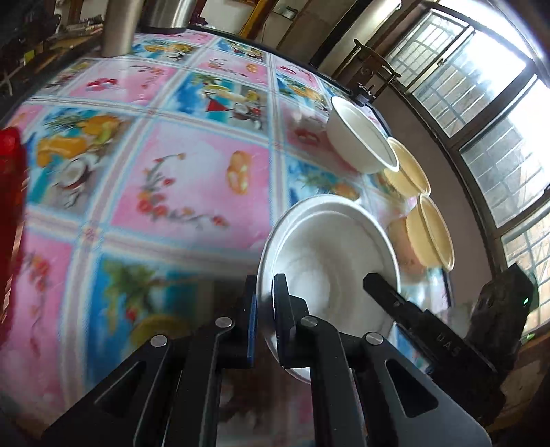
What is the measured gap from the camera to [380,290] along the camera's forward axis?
147 millimetres

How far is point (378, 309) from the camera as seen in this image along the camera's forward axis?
0.484 ft

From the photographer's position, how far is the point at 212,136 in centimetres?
20.0

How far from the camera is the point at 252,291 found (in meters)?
0.096

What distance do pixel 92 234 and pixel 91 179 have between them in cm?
4.9

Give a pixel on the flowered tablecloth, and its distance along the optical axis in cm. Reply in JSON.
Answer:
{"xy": [193, 179], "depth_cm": 16.8}

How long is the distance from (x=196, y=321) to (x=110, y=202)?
0.106 metres

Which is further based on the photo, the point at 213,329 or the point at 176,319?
the point at 176,319

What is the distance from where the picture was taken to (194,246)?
14.5 cm

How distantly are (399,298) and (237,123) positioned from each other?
241 millimetres

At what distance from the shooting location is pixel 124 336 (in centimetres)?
9.6

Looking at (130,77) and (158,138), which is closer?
(158,138)

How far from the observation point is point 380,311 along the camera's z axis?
0.146 meters

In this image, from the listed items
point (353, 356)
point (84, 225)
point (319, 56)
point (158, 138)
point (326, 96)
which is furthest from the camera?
point (319, 56)

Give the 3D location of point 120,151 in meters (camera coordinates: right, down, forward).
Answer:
(-0.127, -0.065, 0.148)

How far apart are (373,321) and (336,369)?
126 millimetres

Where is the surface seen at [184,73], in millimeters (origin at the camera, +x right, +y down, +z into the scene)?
(-118, -226, 239)

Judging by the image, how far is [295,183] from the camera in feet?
0.720

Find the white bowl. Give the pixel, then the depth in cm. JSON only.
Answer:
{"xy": [330, 261], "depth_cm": 17.1}
